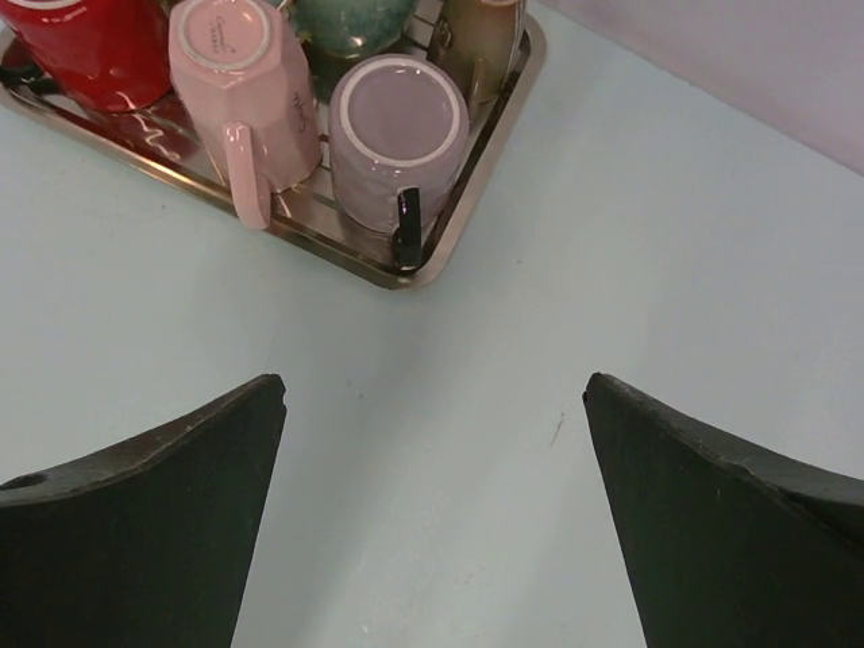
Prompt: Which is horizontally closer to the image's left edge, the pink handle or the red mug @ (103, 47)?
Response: the red mug

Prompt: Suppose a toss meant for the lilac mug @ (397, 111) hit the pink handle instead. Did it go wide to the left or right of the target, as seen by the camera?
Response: left

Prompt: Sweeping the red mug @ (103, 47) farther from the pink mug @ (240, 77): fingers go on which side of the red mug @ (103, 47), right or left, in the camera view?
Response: right

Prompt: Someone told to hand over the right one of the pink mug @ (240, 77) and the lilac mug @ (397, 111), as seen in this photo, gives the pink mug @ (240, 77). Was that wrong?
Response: yes

